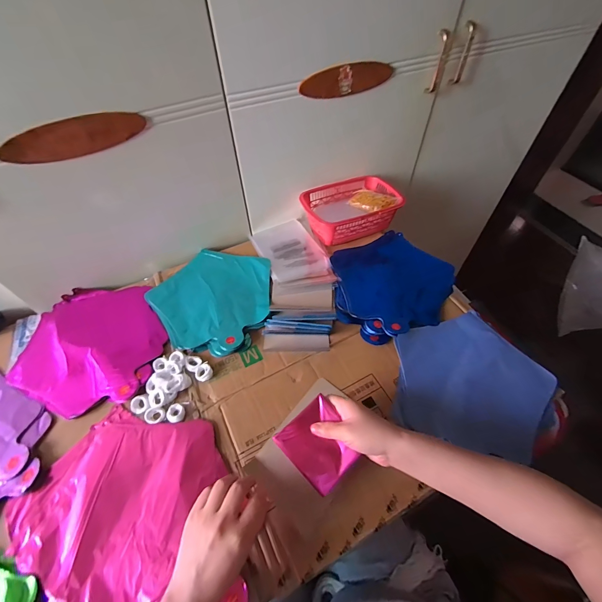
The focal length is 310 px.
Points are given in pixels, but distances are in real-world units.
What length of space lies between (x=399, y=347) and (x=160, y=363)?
1.329 ft

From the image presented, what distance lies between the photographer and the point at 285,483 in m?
0.404

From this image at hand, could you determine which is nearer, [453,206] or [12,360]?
[12,360]

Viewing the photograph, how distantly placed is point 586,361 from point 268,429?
197.7cm

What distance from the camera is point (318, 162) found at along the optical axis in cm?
76.7

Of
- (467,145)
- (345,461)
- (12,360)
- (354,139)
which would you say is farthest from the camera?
(467,145)

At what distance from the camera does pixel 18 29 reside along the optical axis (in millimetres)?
477

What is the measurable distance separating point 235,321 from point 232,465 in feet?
0.767

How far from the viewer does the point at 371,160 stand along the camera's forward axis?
2.538 feet

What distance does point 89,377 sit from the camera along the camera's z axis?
0.505 metres

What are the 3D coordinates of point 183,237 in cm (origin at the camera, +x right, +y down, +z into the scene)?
(-25.8, -13.9, 67.2)

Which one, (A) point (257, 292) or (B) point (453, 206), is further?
(B) point (453, 206)

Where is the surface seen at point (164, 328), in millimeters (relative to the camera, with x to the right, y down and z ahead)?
(-255, 51, 570)

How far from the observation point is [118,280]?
0.640m

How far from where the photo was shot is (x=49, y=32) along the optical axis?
0.501 meters

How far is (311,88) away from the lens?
547 mm

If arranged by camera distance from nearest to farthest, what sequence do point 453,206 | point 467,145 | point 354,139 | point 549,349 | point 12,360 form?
point 12,360, point 354,139, point 467,145, point 453,206, point 549,349

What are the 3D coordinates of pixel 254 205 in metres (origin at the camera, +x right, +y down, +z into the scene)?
(-0.118, -0.240, 0.773)

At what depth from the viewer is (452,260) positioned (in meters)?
1.464

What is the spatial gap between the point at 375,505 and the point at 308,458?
108 mm

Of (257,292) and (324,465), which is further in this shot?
(257,292)

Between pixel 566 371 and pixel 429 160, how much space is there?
1.469m

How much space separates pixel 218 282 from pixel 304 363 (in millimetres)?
253
